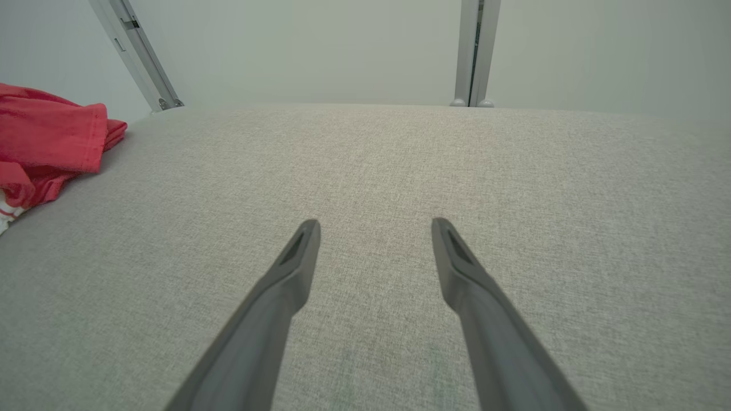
- the garment at pixel (52, 137) camera distance (cm): 32.4
- line length the point at (253, 327) to the garment at pixel (52, 137) (cm): 45.5
- the point at (253, 327) vs the point at (429, 52) closest: point at (253, 327)
- the point at (546, 157) depth (cm): 26.2
- lens-to-point at (205, 81) distance (cm): 90.9
- camera range to the point at (330, 374) (cm): 15.1
- range to the point at (137, 187) (cm): 30.8
- range to the point at (619, 166) (cm): 24.4
